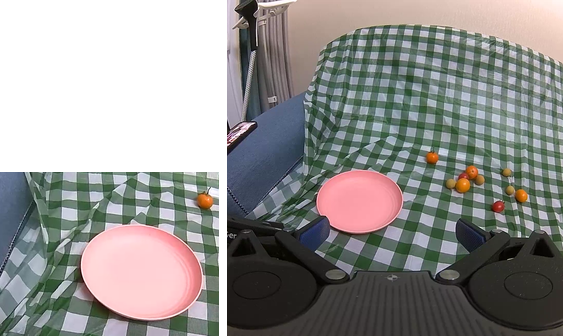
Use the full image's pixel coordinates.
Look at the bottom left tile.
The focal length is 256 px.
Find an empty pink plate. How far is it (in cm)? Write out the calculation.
Pixel: (142, 271)
Endpoints: (80, 261), (202, 283)
Size in pixels = √((202 - 80)² + (283 - 261)²) = 124 px
Actual size ≈ 19.8 cm
Depth = focal length × actual size / size in pixels = 256 × 19.8 / 124 = 40.9 cm
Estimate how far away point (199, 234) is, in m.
0.47
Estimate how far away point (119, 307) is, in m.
0.37
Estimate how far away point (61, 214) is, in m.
0.50
